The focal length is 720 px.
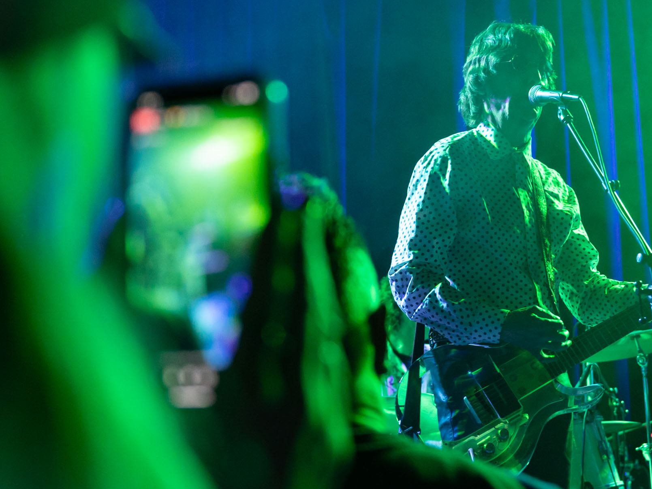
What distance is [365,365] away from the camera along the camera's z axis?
32.6 inches

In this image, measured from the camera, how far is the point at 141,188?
94cm

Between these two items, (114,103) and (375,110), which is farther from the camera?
(375,110)

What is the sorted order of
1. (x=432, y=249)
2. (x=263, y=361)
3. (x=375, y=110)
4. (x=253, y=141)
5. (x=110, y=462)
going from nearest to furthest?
(x=110, y=462)
(x=263, y=361)
(x=253, y=141)
(x=432, y=249)
(x=375, y=110)

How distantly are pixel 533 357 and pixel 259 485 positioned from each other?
1.44 metres

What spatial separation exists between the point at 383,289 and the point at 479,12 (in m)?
2.22

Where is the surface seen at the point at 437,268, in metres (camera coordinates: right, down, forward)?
(0.31, 0.07, 2.02)

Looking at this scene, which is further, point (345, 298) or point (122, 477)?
point (345, 298)

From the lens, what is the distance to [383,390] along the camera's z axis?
122 inches

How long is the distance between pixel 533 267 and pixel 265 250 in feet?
4.97

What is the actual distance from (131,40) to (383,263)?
10.8 feet

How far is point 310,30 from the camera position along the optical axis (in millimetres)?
4219

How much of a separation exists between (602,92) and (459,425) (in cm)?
319

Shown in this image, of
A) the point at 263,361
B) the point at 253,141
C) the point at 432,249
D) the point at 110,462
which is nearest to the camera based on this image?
the point at 110,462

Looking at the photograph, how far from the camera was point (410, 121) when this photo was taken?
13.5ft

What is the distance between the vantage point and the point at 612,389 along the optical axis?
3548 mm

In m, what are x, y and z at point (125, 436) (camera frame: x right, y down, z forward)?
(-0.16, 0.16, 0.60)

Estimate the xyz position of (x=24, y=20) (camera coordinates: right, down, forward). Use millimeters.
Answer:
(-262, -195, 643)

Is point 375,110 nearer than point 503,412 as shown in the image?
No

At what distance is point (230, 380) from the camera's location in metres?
0.71

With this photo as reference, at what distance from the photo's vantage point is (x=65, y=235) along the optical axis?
24.2 inches

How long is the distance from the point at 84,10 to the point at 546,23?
427 cm

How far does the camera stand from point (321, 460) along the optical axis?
0.70 meters
